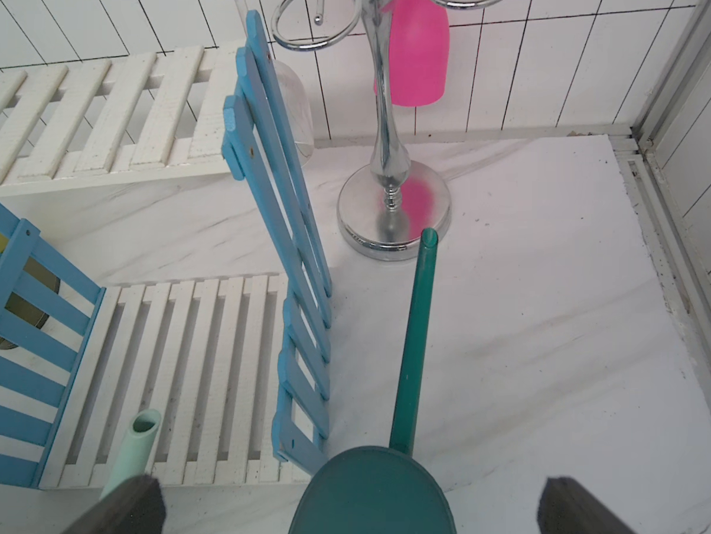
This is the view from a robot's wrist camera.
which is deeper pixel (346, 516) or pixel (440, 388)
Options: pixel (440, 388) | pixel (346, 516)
pixel (440, 388)
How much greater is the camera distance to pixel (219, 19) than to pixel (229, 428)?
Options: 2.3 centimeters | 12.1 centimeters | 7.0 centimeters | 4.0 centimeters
12.1 centimeters
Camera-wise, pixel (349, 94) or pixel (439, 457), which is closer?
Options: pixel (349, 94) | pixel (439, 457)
pixel (439, 457)
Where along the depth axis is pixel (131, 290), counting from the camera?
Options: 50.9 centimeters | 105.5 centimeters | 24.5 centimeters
50.9 centimeters
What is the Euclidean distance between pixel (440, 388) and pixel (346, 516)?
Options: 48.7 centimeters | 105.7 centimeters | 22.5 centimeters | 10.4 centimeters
22.5 centimeters
